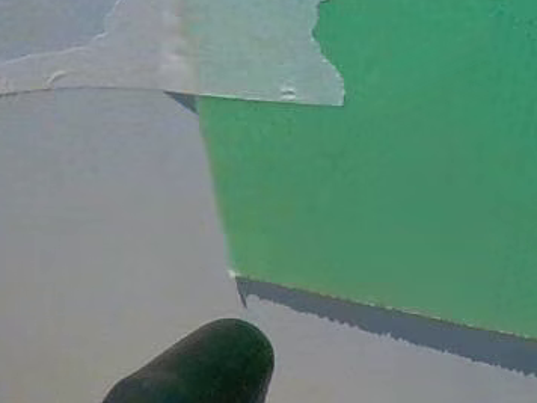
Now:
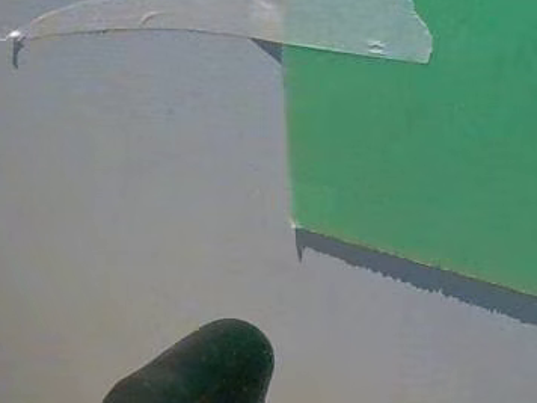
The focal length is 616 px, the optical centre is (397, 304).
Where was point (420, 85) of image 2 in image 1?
[338, 128]
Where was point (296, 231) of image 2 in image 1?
[236, 280]
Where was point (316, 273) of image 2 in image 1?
[261, 321]
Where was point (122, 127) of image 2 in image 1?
[46, 188]
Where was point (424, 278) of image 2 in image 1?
[369, 318]
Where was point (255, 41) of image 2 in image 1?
[168, 94]
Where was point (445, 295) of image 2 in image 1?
[395, 337]
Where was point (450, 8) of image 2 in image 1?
[357, 50]
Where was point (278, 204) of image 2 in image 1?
[213, 255]
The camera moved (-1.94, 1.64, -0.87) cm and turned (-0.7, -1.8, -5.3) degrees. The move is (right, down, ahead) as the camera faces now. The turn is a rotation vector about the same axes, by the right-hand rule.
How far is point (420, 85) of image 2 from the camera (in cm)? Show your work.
Match in image 1: (338, 128)
Lens distortion: small
Without the rotation = (338, 128) rotated by (0.7, 1.8, 5.3) degrees = (374, 116)
Disparity in x = 374 - 420 = -46 px
Pixels from centre = 374 - 397 = -23 px
Depth = (focal length * move right - pixels from centre * move ahead) / disparity = (616 * (-1.94) - (-23) * (-0.87)) / (-46) = (-1195.04 - 20.01) / (-46) = -1215.05 / (-46) = 26.4 cm
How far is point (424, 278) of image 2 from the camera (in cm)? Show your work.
Match in image 1: (369, 318)
Lens distortion: small
Without the rotation = (369, 318) rotated by (0.7, 1.8, 5.3) degrees = (388, 309)
Disparity in x = 388 - 424 = -36 px
Pixels from centre = 388 - 397 = -9 px
Depth = (focal length * move right - pixels from centre * move ahead) / disparity = (616 * (-1.94) - (-9) * (-0.87)) / (-36) = (-1195.04 - 7.83) / (-36) = -1202.87 / (-36) = 33.4 cm
